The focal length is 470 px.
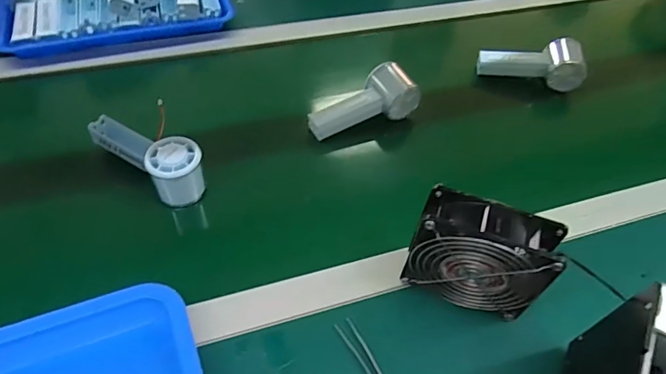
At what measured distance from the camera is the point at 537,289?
40.8cm

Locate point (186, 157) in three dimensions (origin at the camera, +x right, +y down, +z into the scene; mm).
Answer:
(-155, -31, 499)

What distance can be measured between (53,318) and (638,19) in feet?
6.959

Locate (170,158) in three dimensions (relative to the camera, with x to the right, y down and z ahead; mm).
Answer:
(-171, -30, 494)

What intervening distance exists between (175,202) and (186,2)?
0.337 m

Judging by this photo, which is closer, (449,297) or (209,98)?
(449,297)

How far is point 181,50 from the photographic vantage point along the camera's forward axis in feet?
2.485

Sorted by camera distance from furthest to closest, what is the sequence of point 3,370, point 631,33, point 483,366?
point 631,33, point 483,366, point 3,370

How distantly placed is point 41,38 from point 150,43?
0.144m

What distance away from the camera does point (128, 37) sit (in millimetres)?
702

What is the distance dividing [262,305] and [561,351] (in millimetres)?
282

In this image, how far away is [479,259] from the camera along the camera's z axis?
1.313 ft

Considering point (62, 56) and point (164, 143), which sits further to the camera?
point (62, 56)

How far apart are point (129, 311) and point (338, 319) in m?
0.188

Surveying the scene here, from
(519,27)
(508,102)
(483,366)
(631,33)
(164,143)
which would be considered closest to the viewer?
(483,366)

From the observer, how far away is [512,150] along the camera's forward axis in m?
0.815

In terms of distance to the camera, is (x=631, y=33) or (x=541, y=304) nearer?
(x=541, y=304)

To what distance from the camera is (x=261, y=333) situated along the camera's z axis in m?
0.432

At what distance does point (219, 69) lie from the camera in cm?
84.2

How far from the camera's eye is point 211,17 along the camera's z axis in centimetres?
72.7

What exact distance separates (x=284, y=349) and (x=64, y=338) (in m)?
0.187

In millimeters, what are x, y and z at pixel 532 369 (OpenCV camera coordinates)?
(185, 169, 434)

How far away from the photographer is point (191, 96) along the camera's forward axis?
854mm
